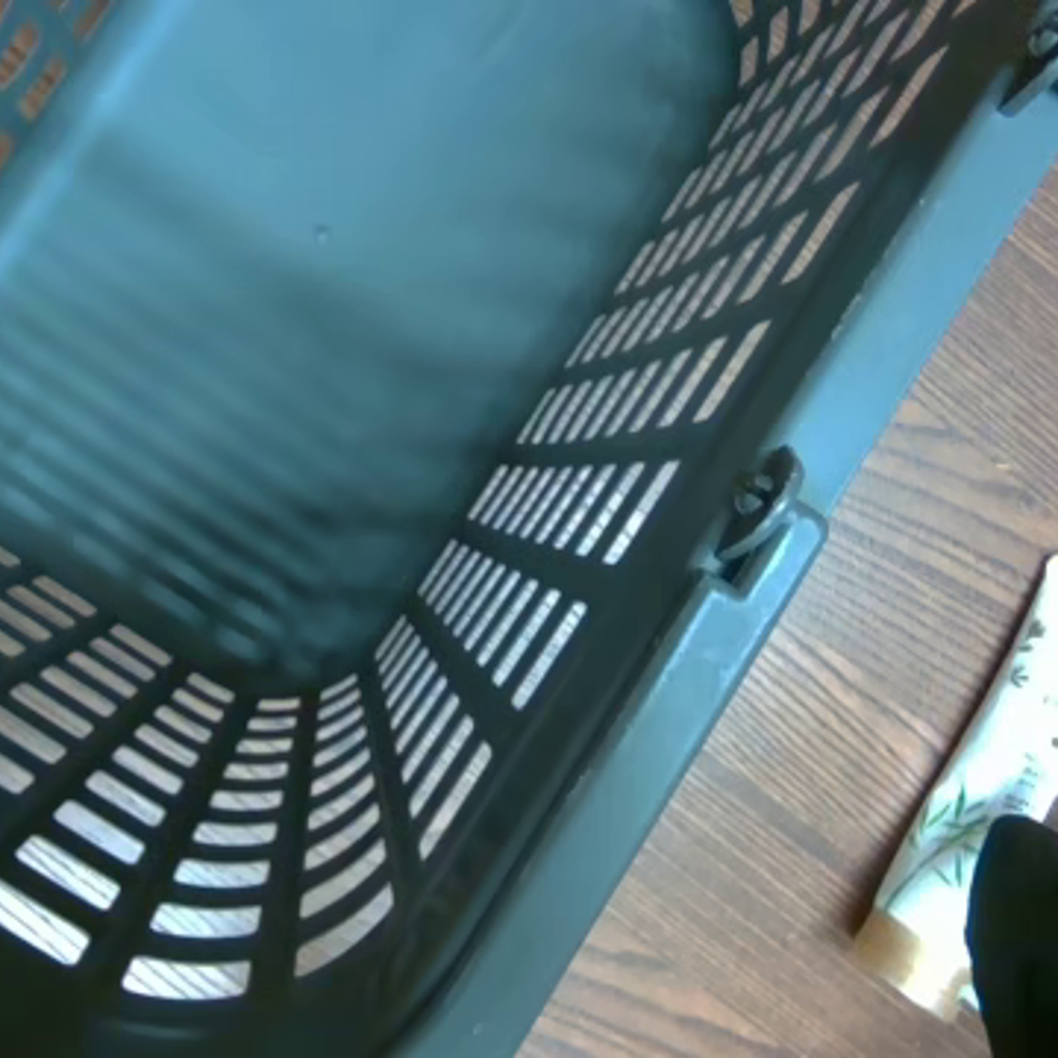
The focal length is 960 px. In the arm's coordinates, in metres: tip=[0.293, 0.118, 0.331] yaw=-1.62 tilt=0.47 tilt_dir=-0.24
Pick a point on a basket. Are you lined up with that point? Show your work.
Basket: at (160, 498)
Going straight down, the gripper lands at: (379, 610)
Gap right in the image ≈ -0.094 m
Gap up in the image ≈ 0.047 m
Image right, in the arm's axes = (cos(yaw), sin(yaw)) = (cos(-1.62), sin(-1.62)) = (-0.049, -0.999)
Image up, in the arm's axes = (-sin(yaw), cos(yaw)) = (0.999, -0.049)
Move = gap right × image right + gap up × image up = -0.094 × (-0.049, -0.999) + 0.047 × (0.999, -0.049) = (0.052, 0.092) m
Goal = tip + move = (0.293, 0.118) + (0.052, 0.092) = (0.345, 0.210) m
Length of the move = √(0.052² + 0.092²) = 0.106 m
Lined up (within 0.02 m)? 0.106 ≥ 0.02, so no
